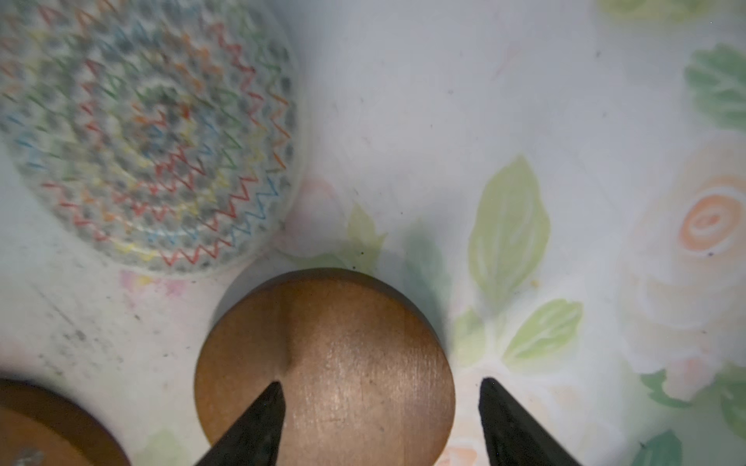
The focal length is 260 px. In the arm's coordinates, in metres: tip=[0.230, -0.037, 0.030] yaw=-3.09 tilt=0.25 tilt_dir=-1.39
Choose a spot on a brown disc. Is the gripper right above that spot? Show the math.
Brown disc: pixel (343, 334)
Going straight down, the gripper lands at: (378, 374)
Gap right in the picture ≈ -0.013 m
Gap up in the picture ≈ 0.016 m
Picture right, in the arm's axes = (cos(yaw), sin(yaw)) = (cos(-3.09), sin(-3.09)) = (-0.999, -0.052)
Picture up, in the arm's axes = (-sin(yaw), cos(yaw)) = (0.052, -0.999)
Move = gap right · picture right + gap up · picture up = -0.013 · (-0.999, -0.052) + 0.016 · (0.052, -0.999) = (0.014, -0.015) m
New position = tip + move = (0.230, -0.037) + (0.014, -0.015) = (0.244, -0.052) m
Length of the move = √(0.014² + (-0.015)²) = 0.021 m
Lined up (within 0.02 m)? 0.021 ≥ 0.02, so no
